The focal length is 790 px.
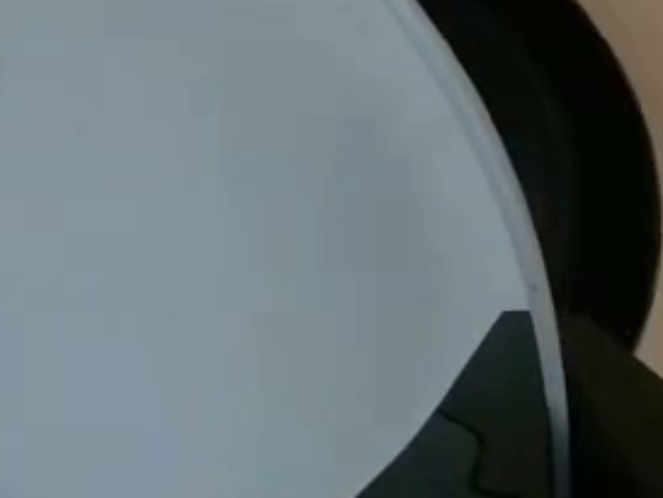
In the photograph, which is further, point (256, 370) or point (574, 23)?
point (574, 23)

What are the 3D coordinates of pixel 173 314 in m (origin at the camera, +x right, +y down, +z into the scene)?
(-0.026, 0.011, 0.144)

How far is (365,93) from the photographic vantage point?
0.365 ft

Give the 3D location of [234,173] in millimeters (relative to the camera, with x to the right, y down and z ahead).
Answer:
(-15, -12, 130)

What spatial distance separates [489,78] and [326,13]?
0.119 meters

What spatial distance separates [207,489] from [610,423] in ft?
0.297

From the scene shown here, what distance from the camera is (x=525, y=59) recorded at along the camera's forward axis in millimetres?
214

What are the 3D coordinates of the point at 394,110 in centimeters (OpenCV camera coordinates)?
(0.9, -1.9, 11.0)

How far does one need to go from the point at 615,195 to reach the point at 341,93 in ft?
0.427

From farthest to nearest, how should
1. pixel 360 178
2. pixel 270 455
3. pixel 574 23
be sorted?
1. pixel 574 23
2. pixel 270 455
3. pixel 360 178

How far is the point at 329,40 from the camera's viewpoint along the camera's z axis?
110mm

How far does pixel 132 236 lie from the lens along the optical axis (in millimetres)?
143

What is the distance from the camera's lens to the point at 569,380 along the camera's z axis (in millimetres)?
82

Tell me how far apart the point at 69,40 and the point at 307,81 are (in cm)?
4.2

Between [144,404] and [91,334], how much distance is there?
16mm

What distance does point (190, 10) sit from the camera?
12.0 cm

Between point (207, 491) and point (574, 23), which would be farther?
point (574, 23)

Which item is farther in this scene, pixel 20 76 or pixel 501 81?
pixel 501 81

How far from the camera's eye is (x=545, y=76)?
21.4 centimetres

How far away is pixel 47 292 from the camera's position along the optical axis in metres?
0.152

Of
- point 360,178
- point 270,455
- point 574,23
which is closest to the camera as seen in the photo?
point 360,178

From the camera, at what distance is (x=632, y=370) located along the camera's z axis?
3.23 inches

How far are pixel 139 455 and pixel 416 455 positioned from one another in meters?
0.095
